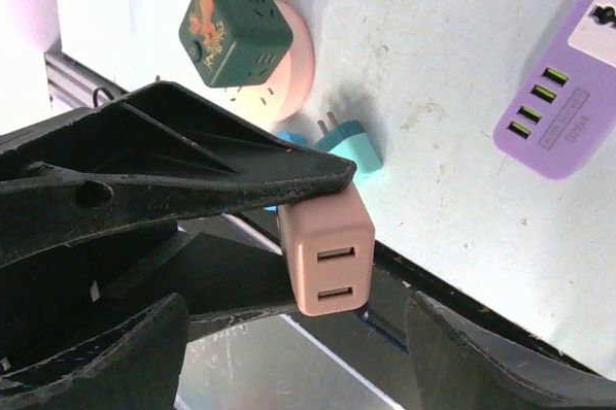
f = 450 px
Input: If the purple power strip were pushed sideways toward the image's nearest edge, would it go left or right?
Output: Right
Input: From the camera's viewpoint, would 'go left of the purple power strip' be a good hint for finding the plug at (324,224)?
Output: Yes
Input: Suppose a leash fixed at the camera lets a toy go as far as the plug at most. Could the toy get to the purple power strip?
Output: No
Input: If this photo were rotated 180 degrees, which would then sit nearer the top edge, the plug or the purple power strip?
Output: The plug
